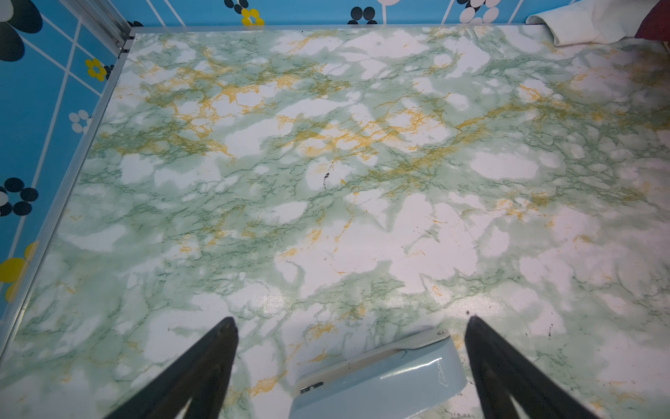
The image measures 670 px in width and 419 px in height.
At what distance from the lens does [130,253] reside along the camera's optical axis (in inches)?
10.50

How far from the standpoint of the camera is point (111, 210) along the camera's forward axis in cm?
28.4

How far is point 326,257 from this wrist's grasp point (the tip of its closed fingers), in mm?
172

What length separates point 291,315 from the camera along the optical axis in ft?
0.804

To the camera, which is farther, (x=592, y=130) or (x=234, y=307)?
(x=592, y=130)

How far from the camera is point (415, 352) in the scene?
20.2 cm

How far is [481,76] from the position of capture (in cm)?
35.1

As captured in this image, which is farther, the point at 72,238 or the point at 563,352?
the point at 72,238

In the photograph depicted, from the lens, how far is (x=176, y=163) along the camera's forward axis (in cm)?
30.5

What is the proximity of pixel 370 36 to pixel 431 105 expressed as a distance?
0.504 feet

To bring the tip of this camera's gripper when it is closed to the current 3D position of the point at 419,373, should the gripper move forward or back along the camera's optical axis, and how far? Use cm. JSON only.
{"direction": "forward", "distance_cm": 9.1}

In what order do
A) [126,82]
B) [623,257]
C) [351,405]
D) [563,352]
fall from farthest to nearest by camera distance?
[126,82] > [623,257] > [563,352] > [351,405]

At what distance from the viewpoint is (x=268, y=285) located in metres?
0.255

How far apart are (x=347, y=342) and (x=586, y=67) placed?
501mm

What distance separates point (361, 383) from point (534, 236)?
24.3 cm

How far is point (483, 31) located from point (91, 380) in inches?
25.49

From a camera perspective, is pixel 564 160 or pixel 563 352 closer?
pixel 563 352

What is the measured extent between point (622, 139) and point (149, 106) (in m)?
0.658

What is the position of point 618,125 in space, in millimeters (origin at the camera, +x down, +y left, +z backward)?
(-90, -373, -321)

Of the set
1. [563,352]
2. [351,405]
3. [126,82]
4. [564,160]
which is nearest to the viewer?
[351,405]

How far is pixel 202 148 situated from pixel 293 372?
0.275 m

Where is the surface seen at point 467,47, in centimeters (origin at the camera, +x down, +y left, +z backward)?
(-21.9, -18.9, -37.0)

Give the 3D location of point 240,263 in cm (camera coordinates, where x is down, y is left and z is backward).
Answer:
(7.1, 12.1, -26.3)

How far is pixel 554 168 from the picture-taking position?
300mm

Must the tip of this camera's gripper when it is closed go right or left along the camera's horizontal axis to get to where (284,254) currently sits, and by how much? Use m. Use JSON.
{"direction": "left", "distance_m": 0.071}

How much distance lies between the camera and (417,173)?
0.298m

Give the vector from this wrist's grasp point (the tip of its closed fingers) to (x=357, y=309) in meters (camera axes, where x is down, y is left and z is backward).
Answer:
(0.062, -0.012, -0.152)
